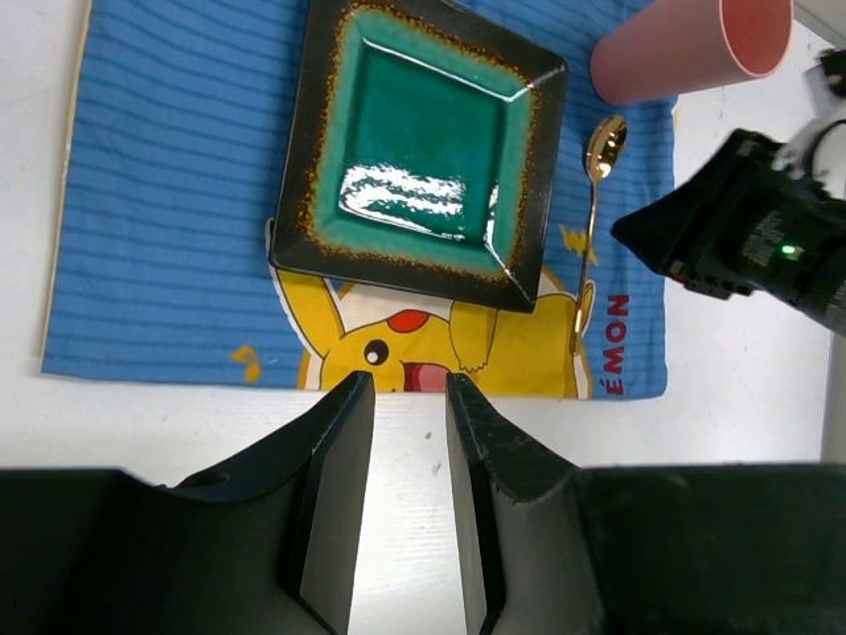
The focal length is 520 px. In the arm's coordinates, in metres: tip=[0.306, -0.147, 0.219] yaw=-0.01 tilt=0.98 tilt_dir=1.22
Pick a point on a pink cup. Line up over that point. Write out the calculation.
Pink cup: at (674, 53)
Where the gripper would land: (273, 353)
Offset right in the picture ≈ 0.268 m
Offset up in the picture ≈ 0.215 m
Picture right, in the arm's axes = (cos(yaw), sin(yaw)) = (cos(-0.01), sin(-0.01)) = (1.000, -0.010)
Picture up, in the arm's axes = (-sin(yaw), cos(yaw)) = (0.010, 1.000)
Move = offset right × picture right + offset up × picture up = 0.268 × (1.000, -0.010) + 0.215 × (0.010, 1.000) = (0.270, 0.212) m
New position = tip + move = (0.306, -0.147) + (0.270, 0.212) = (0.576, 0.065) m
Distance to move = √(0.270² + 0.212²) = 0.343 m
Lined up to begin with (within 0.02 m)? 0.343 ≥ 0.02, so no
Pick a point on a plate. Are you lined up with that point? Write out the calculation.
Plate: at (417, 146)
Where the gripper would land: (273, 353)
Offset right in the picture ≈ 0.098 m
Offset up in the picture ≈ 0.145 m
Picture right, in the arm's axes = (cos(yaw), sin(yaw)) = (cos(-0.01), sin(-0.01)) = (1.000, -0.010)
Picture up, in the arm's axes = (-sin(yaw), cos(yaw)) = (0.010, 1.000)
Move = offset right × picture right + offset up × picture up = 0.098 × (1.000, -0.010) + 0.145 × (0.010, 1.000) = (0.099, 0.144) m
New position = tip + move = (0.306, -0.147) + (0.099, 0.144) = (0.405, -0.003) m
Distance to move = √(0.099² + 0.144²) = 0.175 m
Lined up (within 0.02 m)? 0.175 ≥ 0.02, so no
